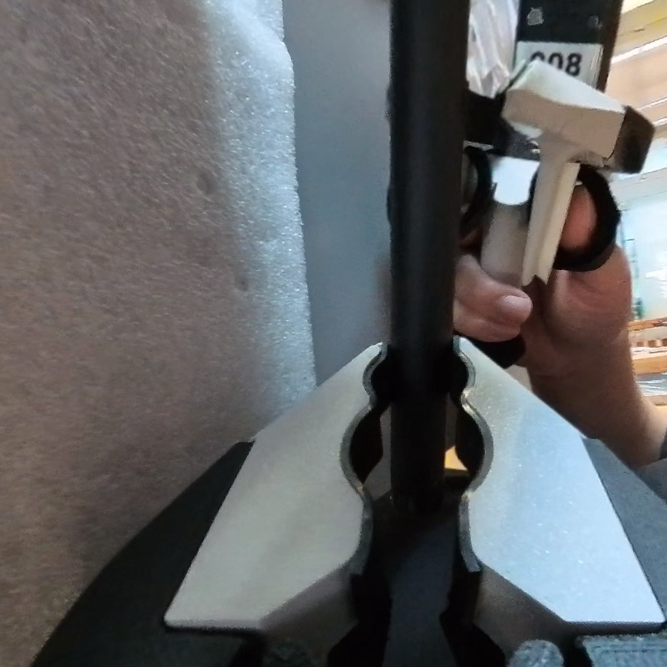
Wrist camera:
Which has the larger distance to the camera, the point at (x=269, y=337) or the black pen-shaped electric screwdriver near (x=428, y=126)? The point at (x=269, y=337).
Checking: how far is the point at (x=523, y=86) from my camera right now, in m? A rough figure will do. 0.11 m.
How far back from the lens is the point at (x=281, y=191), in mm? 161 mm.
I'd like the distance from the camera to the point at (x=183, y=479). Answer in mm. 116 mm.
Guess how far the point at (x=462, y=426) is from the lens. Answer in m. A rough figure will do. 0.10 m.
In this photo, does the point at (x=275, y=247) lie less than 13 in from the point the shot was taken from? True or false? True.
